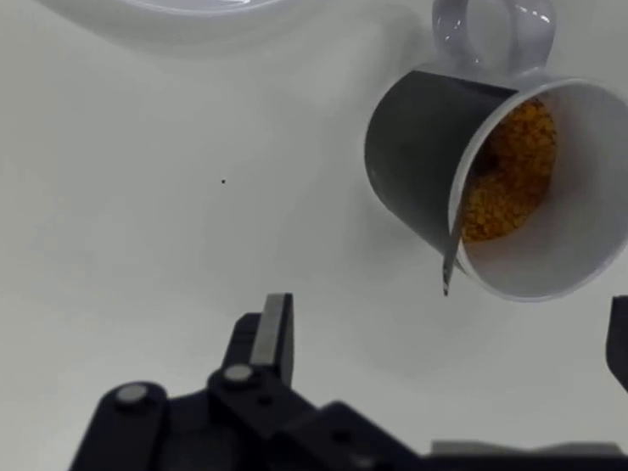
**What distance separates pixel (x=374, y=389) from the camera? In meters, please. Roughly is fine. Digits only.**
0.35

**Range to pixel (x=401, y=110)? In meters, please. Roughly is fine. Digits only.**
0.26

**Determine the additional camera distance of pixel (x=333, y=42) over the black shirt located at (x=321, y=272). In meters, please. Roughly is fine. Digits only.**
no black shirt visible

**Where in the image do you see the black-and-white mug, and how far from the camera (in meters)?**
(x=423, y=151), 0.22 meters

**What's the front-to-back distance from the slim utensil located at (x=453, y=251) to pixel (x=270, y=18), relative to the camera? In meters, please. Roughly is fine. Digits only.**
0.05

